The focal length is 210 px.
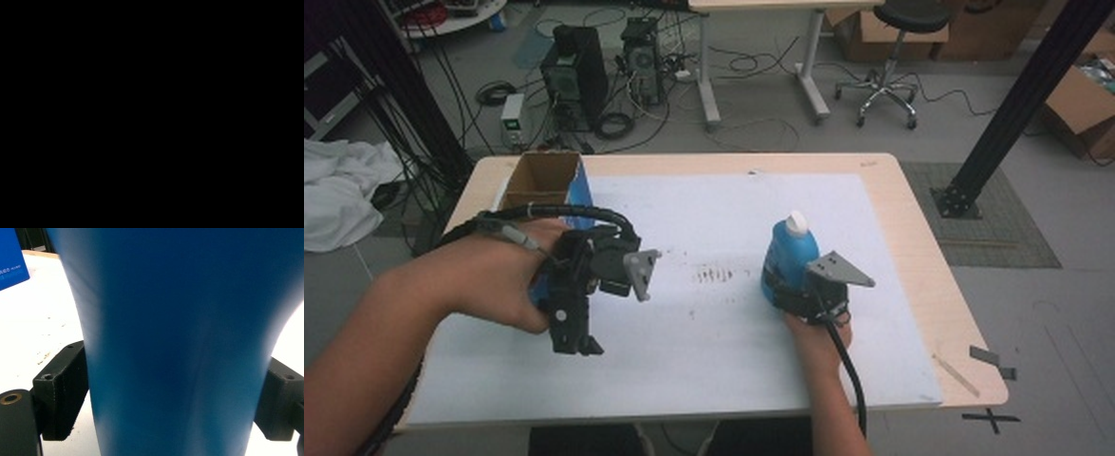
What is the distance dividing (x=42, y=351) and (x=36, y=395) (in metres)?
0.166

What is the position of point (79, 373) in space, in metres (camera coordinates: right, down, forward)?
(-0.030, 0.013, 0.084)

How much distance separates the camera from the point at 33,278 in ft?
1.255

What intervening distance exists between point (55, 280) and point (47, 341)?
0.195m

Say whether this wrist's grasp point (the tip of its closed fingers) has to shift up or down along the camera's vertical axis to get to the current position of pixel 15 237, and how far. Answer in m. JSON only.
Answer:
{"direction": "up", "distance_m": 0.185}

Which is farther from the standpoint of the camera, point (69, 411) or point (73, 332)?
point (73, 332)

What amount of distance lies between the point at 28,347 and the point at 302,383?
236 mm

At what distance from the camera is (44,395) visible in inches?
2.57

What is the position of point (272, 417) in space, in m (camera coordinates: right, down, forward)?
(0.042, 0.026, 0.075)

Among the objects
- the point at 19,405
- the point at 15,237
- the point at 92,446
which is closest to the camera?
the point at 19,405

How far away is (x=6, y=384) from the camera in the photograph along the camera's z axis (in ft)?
0.577

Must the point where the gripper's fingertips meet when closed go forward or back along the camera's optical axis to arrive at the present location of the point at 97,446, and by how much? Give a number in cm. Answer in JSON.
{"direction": "forward", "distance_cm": 2.4}

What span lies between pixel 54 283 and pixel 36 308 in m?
0.093

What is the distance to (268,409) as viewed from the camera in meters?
0.077

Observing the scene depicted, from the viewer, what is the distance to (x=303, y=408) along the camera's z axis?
0.070 metres

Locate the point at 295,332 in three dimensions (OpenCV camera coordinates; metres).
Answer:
(0.164, -0.011, 0.246)

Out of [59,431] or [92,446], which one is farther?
[92,446]

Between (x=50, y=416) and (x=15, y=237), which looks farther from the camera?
(x=15, y=237)

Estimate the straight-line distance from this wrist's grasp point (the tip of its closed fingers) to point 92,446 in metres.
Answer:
0.079

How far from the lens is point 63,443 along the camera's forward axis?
137 millimetres

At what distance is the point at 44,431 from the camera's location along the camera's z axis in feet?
0.223

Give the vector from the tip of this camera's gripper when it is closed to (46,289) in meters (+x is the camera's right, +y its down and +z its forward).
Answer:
(-0.183, -0.097, 0.229)

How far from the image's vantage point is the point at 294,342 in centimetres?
23.0

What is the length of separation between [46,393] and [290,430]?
3.34 inches

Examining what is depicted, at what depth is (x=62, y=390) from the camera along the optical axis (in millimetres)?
69

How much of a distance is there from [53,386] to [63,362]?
0.045ft

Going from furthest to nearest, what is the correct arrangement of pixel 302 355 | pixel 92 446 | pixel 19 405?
pixel 302 355 > pixel 92 446 > pixel 19 405
